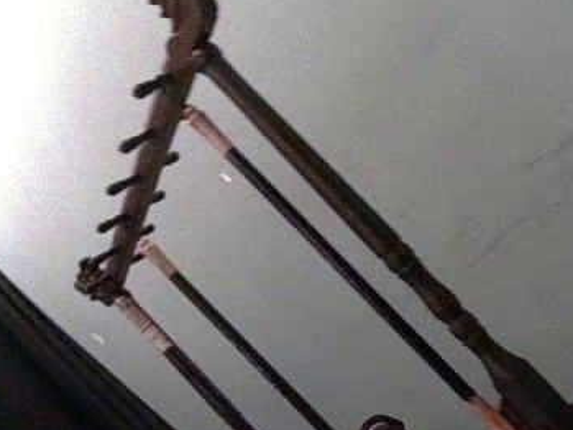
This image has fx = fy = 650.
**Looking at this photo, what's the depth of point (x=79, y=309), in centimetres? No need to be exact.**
Somewhere near 107 centimetres.

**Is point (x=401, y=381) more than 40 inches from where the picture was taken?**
no

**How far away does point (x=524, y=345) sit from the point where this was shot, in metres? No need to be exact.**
Roughly 0.46 metres.

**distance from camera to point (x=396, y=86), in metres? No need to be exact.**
Approximately 0.42 metres.

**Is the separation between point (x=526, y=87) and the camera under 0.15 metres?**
no

